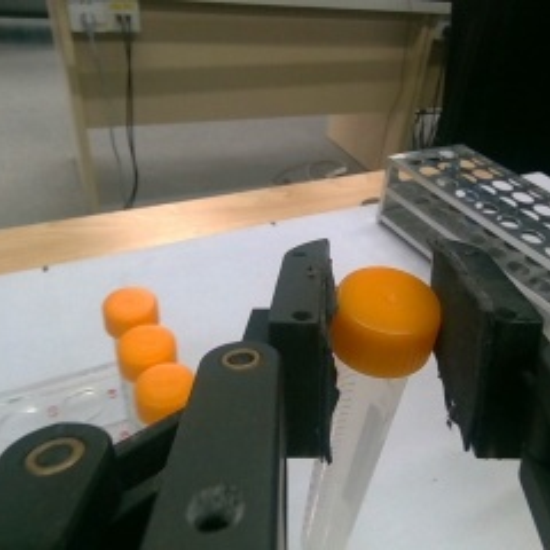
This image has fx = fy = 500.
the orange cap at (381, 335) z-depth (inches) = 3.5
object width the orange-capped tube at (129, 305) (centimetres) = 2.0
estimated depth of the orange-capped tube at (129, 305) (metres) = 0.195
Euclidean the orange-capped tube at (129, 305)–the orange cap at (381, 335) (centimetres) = 13.7
